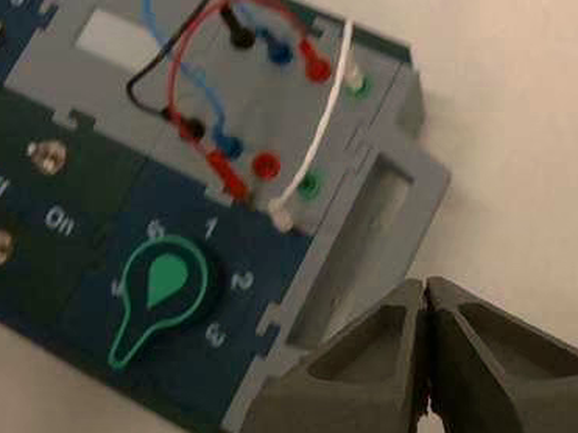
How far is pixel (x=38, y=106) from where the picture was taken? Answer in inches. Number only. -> 15.0
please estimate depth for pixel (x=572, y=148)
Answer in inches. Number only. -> 15.3
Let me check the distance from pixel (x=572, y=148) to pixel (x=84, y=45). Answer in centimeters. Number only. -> 29.1
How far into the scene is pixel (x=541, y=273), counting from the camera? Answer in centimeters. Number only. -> 38.0
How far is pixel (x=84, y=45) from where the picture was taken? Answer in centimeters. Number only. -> 38.2
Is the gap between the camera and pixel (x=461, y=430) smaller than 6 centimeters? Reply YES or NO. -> NO.
